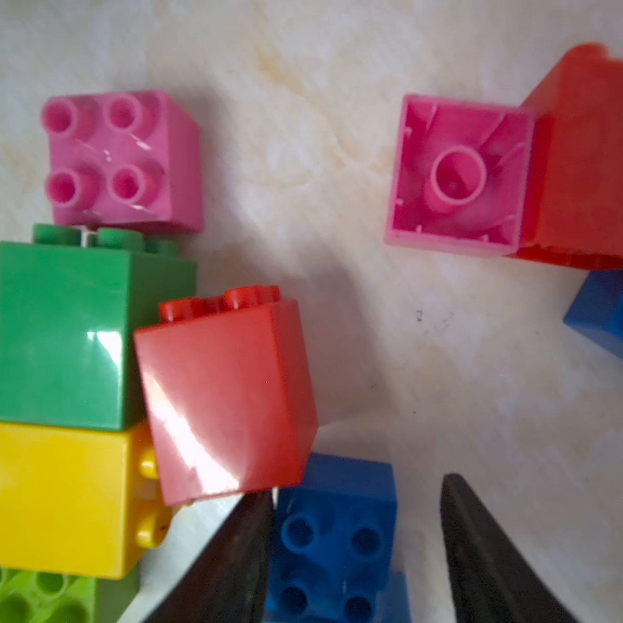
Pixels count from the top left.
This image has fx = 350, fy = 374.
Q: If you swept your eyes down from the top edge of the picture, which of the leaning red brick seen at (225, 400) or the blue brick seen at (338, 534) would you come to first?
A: the leaning red brick
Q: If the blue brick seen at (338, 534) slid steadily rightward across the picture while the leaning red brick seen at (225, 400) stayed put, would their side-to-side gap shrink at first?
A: no
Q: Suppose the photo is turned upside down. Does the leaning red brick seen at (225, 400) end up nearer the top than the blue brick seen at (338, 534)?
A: no
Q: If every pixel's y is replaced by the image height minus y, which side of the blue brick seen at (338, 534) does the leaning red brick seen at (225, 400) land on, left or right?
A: left
